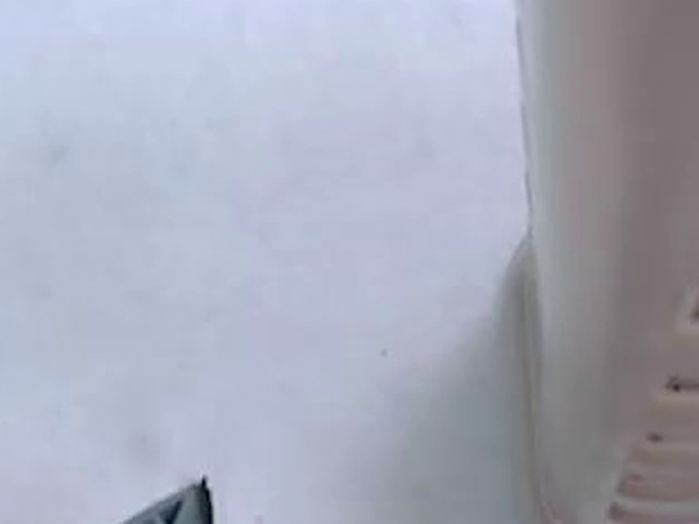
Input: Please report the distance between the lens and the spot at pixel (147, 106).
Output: About 22.6 cm
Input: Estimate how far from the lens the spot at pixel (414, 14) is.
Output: About 22.4 cm
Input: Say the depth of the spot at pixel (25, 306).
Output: About 20.8 cm
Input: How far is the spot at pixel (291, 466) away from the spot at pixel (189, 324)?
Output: About 3.7 cm
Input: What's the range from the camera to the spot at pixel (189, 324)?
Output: About 20.0 cm
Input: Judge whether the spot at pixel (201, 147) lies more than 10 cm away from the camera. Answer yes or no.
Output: Yes
